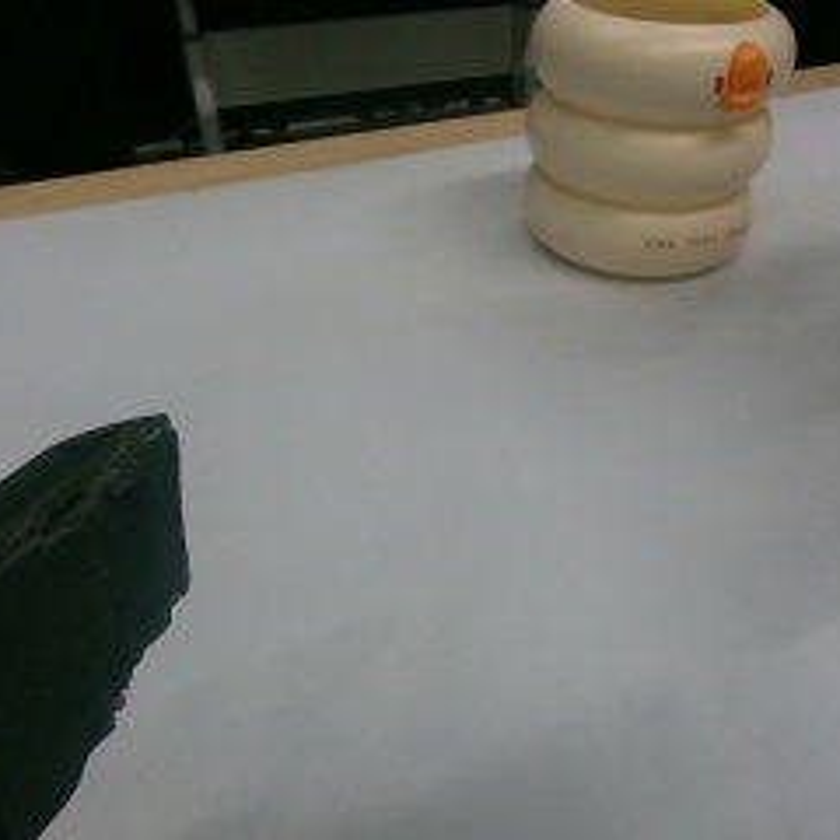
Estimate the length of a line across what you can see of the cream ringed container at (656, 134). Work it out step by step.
Real span ≈ 9.5 cm
Opposite edges: (530, 140), (771, 140)
Span in pixels = 771 - 530 = 241 px
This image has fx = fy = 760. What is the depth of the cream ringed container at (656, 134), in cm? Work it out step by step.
Distance from the camera = focal length * real span / span in pixels = 760 * 9.5 / 241 = 30.0 cm
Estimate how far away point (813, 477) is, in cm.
23.4
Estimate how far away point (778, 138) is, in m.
0.458
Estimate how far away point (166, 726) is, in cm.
17.0
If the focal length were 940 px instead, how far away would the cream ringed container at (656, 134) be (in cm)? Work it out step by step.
Distance from the camera = focal length * real span / span in pixels = 940 * 9.5 / 241 = 37.1 cm
